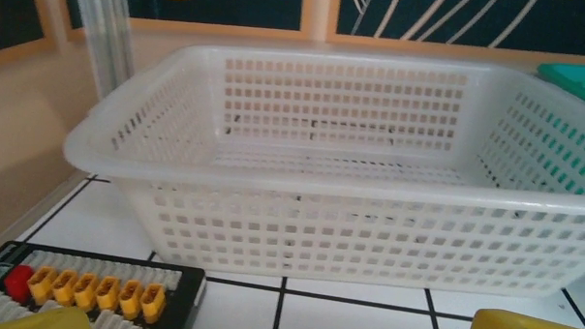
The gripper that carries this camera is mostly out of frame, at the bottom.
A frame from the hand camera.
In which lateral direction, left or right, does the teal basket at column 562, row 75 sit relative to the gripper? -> right
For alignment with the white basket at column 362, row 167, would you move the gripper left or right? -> right
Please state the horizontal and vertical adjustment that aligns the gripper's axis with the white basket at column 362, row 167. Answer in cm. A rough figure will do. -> right 9 / down 8
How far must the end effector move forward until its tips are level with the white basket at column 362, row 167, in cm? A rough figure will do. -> 30
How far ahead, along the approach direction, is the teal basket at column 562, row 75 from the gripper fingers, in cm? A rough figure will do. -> 31
